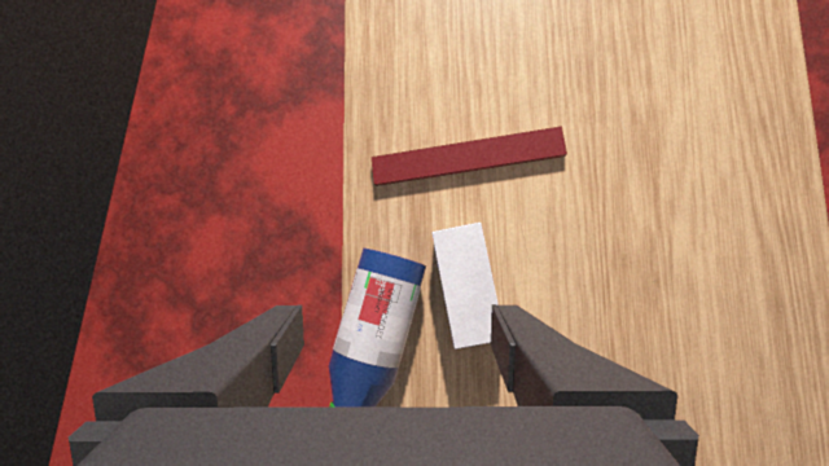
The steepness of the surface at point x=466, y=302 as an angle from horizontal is 0°.
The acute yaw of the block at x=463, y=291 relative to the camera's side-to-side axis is 79°.
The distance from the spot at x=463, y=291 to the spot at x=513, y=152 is 4.5 in.
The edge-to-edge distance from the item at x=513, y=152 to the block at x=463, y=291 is 1.8 in.
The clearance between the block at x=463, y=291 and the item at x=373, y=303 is 0.3 in.
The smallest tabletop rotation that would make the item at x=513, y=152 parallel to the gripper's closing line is 7°.
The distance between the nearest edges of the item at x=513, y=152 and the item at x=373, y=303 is 2.1 in.
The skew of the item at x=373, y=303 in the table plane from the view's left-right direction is 74°.
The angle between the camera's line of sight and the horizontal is 80°.
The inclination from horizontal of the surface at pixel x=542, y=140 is 0°.
